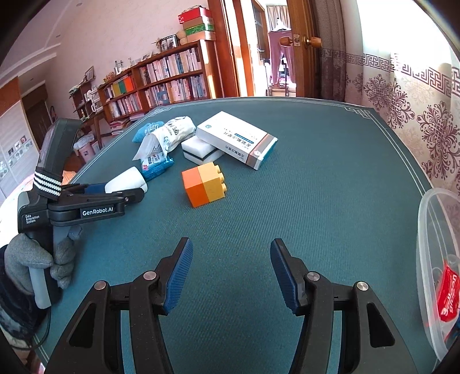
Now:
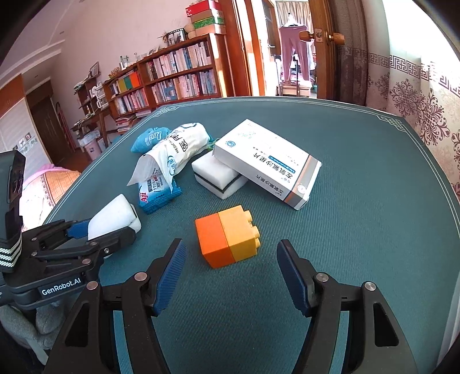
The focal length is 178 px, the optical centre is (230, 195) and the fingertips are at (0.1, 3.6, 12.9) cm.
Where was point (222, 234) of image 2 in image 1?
[198, 177]
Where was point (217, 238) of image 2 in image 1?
[195, 179]
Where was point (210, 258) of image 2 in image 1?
[191, 195]
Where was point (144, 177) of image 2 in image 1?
[146, 153]
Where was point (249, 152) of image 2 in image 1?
[220, 131]
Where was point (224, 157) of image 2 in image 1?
[203, 135]
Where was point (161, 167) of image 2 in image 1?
[160, 143]
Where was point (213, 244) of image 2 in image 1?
[192, 183]
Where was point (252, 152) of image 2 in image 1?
[223, 131]
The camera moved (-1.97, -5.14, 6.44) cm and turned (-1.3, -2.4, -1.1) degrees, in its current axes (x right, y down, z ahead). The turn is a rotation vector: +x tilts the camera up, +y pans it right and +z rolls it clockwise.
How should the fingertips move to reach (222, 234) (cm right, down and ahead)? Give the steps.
Same point in image 1: (198, 177)
Lens distortion: small
Corrected for the turn = (198, 177) rotated by (1.3, 2.4, 1.1) degrees = (206, 173)
Disparity in y = 173 − 234 = -61 px
Pixels from centre = 173 − 195 = -22 px
Depth = (focal length × move down − pixels from centre × move ahead) ÷ disparity = (178 × (-5.14) − (-22) × 6.44) ÷ (-61) = (-914.92 − (-141.68)) ÷ (-61) = -773.24 ÷ (-61) = 12.7 cm
Right of the camera = (x − centre x) × depth ÷ focal length = (222 − 230) × 12.7 ÷ 178 = -0.6 cm
Down from the camera = (y − centre y) × depth ÷ focal length = (234 − 195) × 12.7 ÷ 178 = 2.8 cm
Offset = (right, down, depth) − fingertips = (-0.6, 2.8, 12.7) − (0.1, 3.6, 12.9) = (-0.7, -0.8, -0.2) cm
Between the fingers? yes
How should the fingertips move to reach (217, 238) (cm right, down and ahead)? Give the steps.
Same point in image 1: (195, 179)
Lens distortion: small
Corrected for the turn = (195, 179) rotated by (1.3, 2.4, 1.1) degrees = (203, 174)
Disparity in y = 174 − 238 = -64 px
Pixels from centre = 174 − 195 = -21 px
Depth = (focal length × move down − pixels from centre × move ahead) ÷ disparity = (178 × (-5.14) − (-21) × 6.44) ÷ (-64) = (-914.92 − (-135.24)) ÷ (-64) = -779.68 ÷ (-64) = 12.2 cm
Right of the camera = (x − centre x) × depth ÷ focal length = (217 − 230) × 12.2 ÷ 178 = -0.9 cm
Down from the camera = (y − centre y) × depth ÷ focal length = (238 − 195) × 12.2 ÷ 178 = 2.9 cm
Offset = (right, down, depth) − fingertips = (-0.9, 2.9, 12.2) − (0.1, 3.6, 12.9) = (-1.0, -0.7, -0.7) cm
Between the fingers? yes
